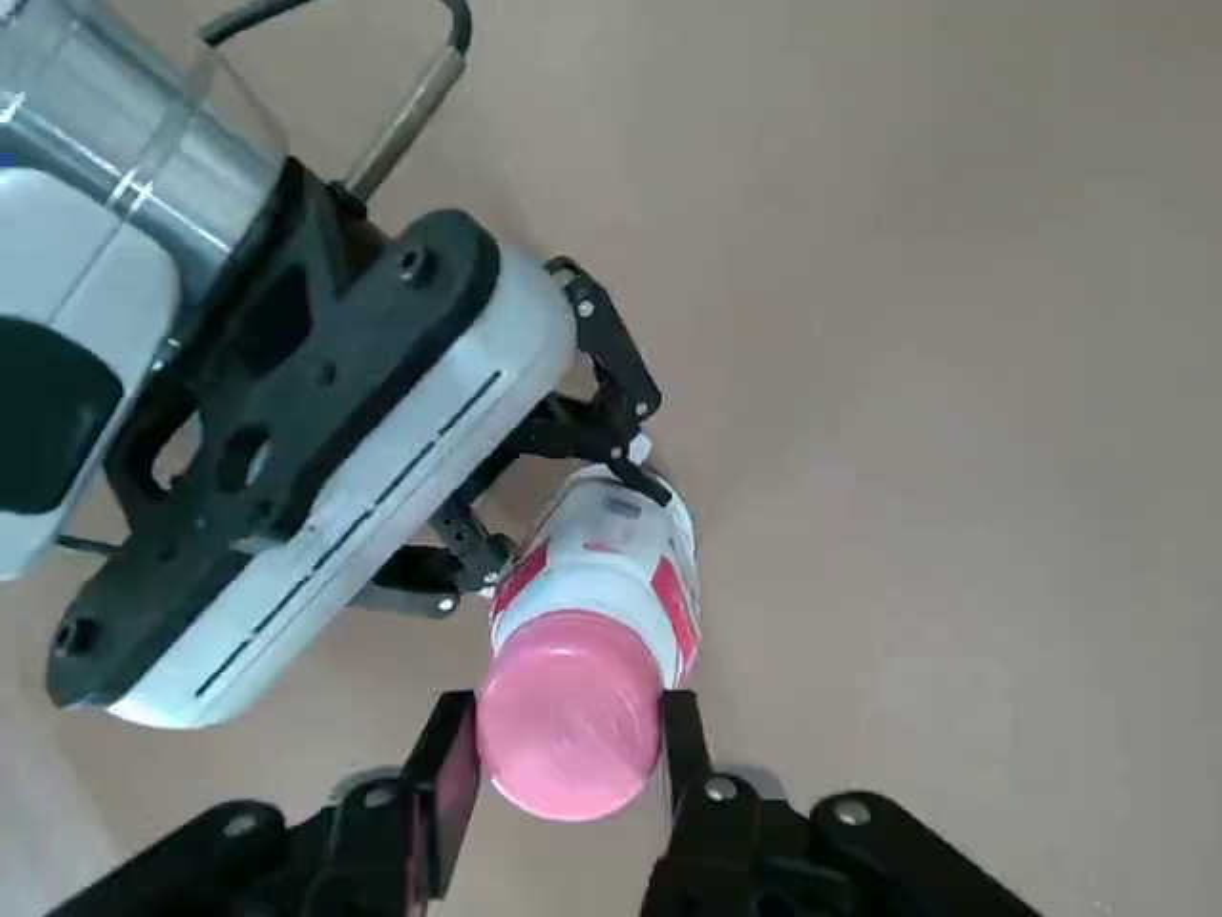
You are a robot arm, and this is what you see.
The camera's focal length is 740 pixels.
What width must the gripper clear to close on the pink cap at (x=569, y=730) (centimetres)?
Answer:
3.4
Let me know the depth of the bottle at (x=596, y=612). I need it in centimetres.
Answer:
15.4
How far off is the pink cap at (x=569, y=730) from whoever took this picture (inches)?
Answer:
5.4
